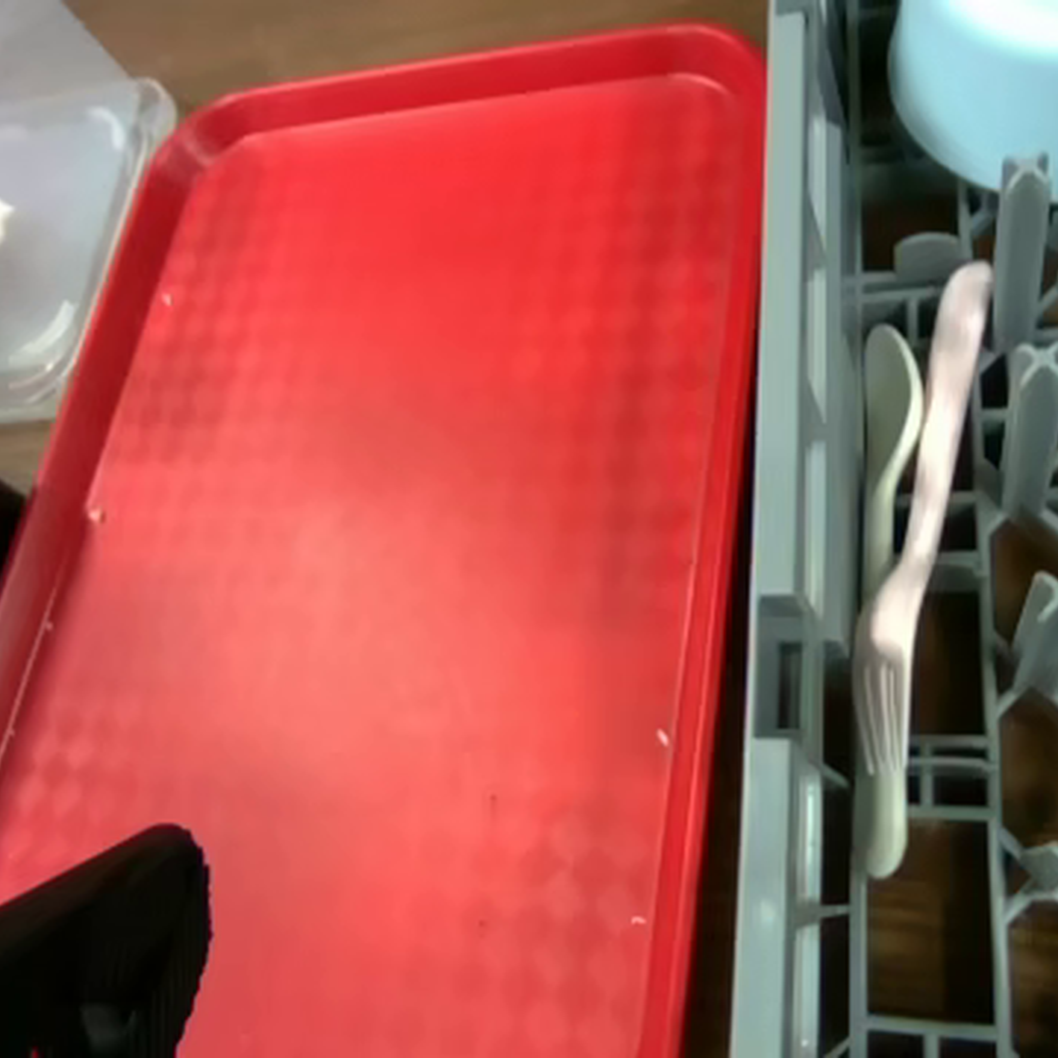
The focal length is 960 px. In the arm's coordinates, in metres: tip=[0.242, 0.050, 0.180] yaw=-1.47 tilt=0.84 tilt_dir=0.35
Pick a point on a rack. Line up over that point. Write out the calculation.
Rack: pixel (786, 592)
Going straight down, the gripper lands at: (790, 888)
Gap right in the picture ≈ 0.002 m
Gap up in the picture ≈ 0.058 m
Picture right, in the arm's axes = (cos(yaw), sin(yaw)) = (cos(-1.47), sin(-1.47)) = (0.101, -0.995)
Picture up, in the arm's axes = (-sin(yaw), cos(yaw)) = (0.995, 0.101)
Move = gap right * picture right + gap up * picture up = 0.002 * (0.101, -0.995) + 0.058 * (0.995, 0.101) = (0.058, 0.004) m
Goal = tip + move = (0.242, 0.050) + (0.058, 0.004) = (0.300, 0.054) m
Distance to move = sqrt(0.058^2 + 0.004^2) = 0.058 m
Already lined up (within 0.02 m)? 0.058 >= 0.02, so no
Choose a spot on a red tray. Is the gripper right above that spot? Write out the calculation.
Red tray: pixel (407, 501)
Going straight down, the gripper lands at: (790, 888)
Gap right in the picture ≈ -0.150 m
Gap up in the picture ≈ 0.136 m
Picture right, in the arm's axes = (cos(yaw), sin(yaw)) = (cos(-1.47), sin(-1.47)) = (0.101, -0.995)
Picture up, in the arm's axes = (-sin(yaw), cos(yaw)) = (0.995, 0.101)
Move = gap right * picture right + gap up * picture up = -0.150 * (0.101, -0.995) + 0.136 * (0.995, 0.101) = (0.120, 0.163) m
Goal = tip + move = (0.242, 0.050) + (0.120, 0.163) = (0.362, 0.213) m
Distance to move = sqrt(0.120^2 + 0.163^2) = 0.202 m
Lined up (within 0.02 m)? 0.202 >= 0.02, so no
